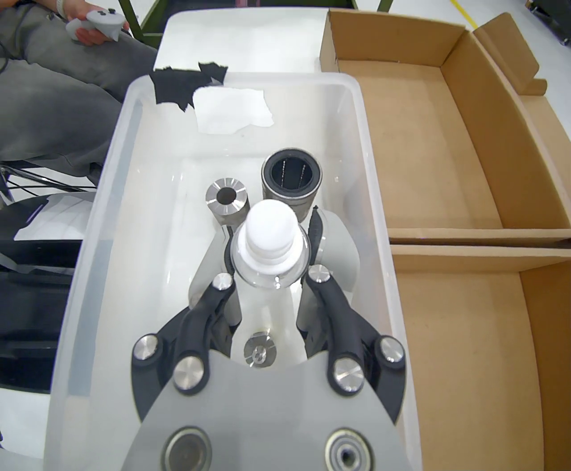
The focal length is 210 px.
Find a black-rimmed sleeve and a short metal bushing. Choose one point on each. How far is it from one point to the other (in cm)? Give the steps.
Black-rimmed sleeve: at (291, 177), depth ≈ 20.1 cm
Short metal bushing: at (227, 201), depth ≈ 20.3 cm
Difference across the image ≈ 6.4 cm
Depth difference = 20.3 - 20.1 = 0.2 cm
Total distance = sqrt(difference across the image^2 + depth difference^2) = sqrt(6.4^2 + 0.2^2) = 6.4 cm
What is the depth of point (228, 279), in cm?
8.9
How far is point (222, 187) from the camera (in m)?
0.20
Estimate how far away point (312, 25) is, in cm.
36.0
